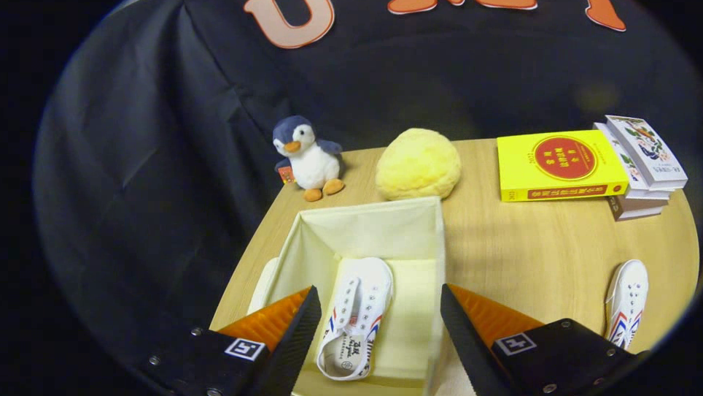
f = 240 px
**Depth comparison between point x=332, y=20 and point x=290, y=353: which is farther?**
point x=332, y=20

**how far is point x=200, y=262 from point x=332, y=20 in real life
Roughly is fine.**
about 42 inches

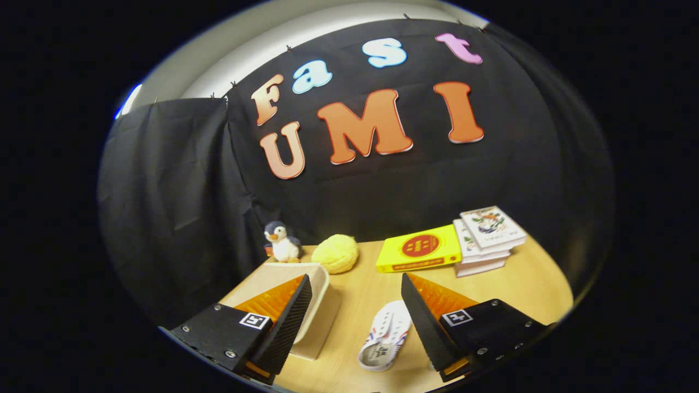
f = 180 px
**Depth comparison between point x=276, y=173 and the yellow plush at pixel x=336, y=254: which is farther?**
point x=276, y=173

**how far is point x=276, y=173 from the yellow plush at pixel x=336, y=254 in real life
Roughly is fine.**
about 26 inches

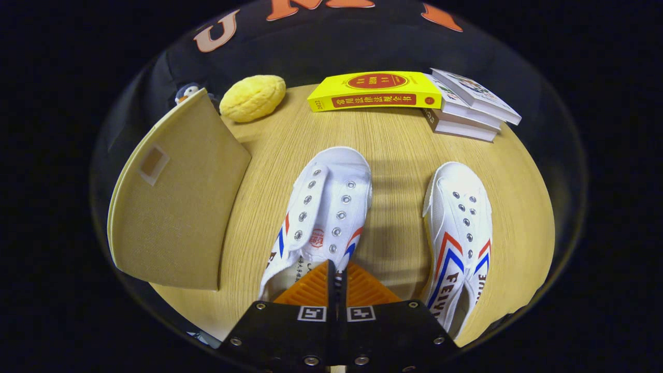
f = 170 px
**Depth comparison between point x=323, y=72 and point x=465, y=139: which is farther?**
point x=323, y=72

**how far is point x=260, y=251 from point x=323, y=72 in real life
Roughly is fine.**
about 25 inches

